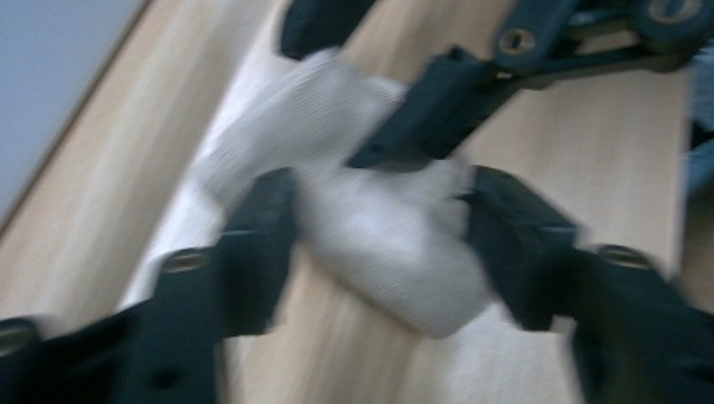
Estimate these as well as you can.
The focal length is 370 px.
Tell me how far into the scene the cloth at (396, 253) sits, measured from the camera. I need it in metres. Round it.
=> Maybe 0.10 metres.
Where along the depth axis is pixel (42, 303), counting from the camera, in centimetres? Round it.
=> Looks like 11 centimetres.
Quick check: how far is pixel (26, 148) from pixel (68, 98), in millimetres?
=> My estimate is 21 millimetres.
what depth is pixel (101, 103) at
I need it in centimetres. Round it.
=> About 13 centimetres from the camera.
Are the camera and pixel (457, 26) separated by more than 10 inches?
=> no
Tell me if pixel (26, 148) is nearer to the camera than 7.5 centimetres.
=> no
